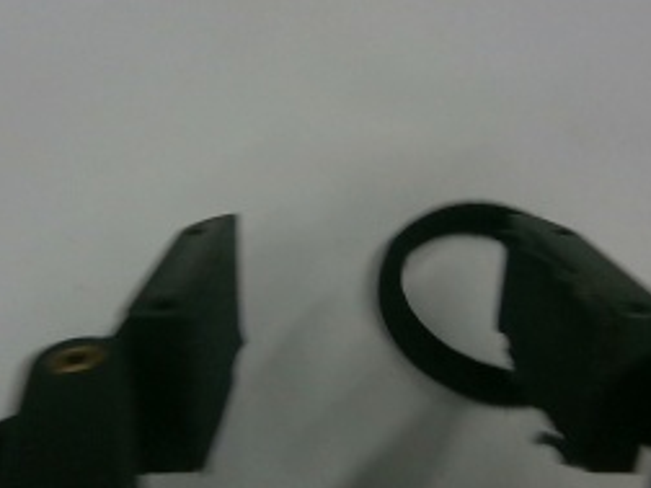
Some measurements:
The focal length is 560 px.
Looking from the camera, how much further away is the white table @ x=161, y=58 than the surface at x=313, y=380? Approx. 48 millimeters
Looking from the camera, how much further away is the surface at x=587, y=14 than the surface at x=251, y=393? Approx. 55 millimeters
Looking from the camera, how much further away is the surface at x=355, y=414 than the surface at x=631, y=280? Approx. 37 millimeters
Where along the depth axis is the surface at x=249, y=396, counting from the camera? Approx. 115 millimeters
